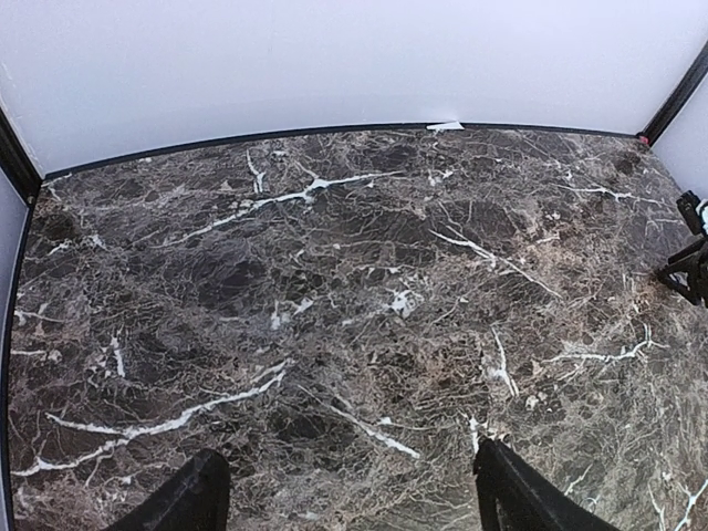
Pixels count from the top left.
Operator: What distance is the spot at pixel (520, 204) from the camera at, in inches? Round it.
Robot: ~17 inches.
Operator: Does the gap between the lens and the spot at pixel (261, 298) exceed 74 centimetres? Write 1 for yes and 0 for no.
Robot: 0
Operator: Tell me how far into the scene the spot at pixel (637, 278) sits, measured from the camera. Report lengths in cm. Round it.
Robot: ~41 centimetres.
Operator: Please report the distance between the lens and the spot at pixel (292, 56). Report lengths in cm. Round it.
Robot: ~39 centimetres.
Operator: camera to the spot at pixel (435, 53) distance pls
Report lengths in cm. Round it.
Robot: ~43 centimetres.
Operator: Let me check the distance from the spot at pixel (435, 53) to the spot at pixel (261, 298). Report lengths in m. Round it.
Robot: ~0.37 metres.
